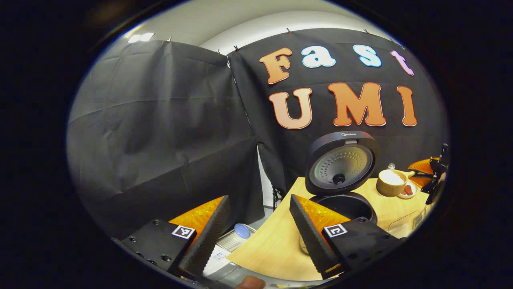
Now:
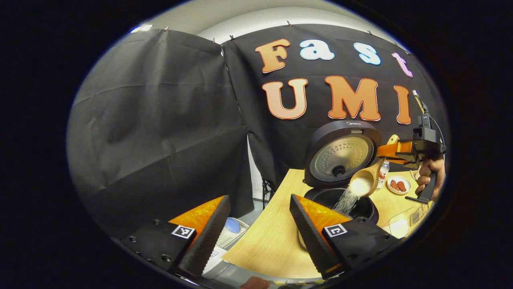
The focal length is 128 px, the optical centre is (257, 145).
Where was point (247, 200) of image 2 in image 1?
[258, 207]
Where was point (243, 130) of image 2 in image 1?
[252, 140]
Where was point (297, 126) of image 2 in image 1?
[304, 135]
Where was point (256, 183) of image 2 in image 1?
[267, 191]
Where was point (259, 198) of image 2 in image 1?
[270, 205]
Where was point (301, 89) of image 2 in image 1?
[306, 98]
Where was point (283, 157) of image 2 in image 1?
[293, 166]
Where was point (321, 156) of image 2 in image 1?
[319, 166]
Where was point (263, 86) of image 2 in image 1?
[270, 98]
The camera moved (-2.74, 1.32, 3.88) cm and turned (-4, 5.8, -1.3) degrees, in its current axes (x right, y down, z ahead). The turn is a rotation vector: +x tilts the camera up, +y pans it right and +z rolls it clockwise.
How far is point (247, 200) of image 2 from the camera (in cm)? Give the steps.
In image 1: (258, 207)
Lens distortion: too large to triangulate
Depth ≈ 123.6 cm
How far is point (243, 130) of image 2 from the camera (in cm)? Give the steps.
In image 1: (252, 140)
Lens distortion: small
With the camera's turn undone = (252, 140) rotated by (4, -5.8, 1.3) degrees = (239, 131)
Shift in x = 239 − 243 = -4 px, too small to triangulate
Depth ≈ 101.9 cm
